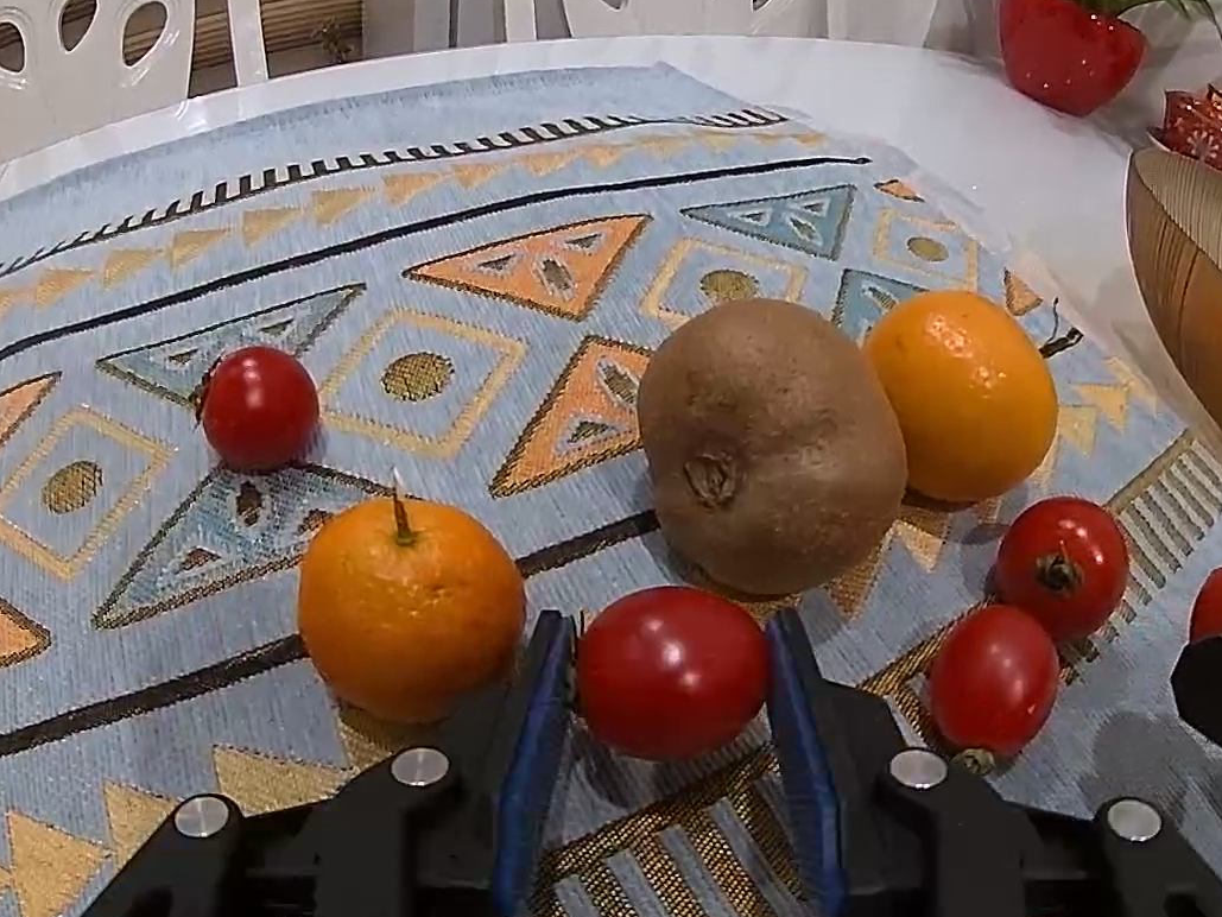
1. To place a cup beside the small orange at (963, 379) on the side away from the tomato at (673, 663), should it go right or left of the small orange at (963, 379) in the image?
Right
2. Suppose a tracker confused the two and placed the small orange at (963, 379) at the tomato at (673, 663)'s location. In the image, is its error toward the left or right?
Left
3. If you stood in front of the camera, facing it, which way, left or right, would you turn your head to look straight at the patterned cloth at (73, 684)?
Right
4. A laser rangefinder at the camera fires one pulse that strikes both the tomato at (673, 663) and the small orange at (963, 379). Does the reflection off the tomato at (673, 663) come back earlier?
Yes
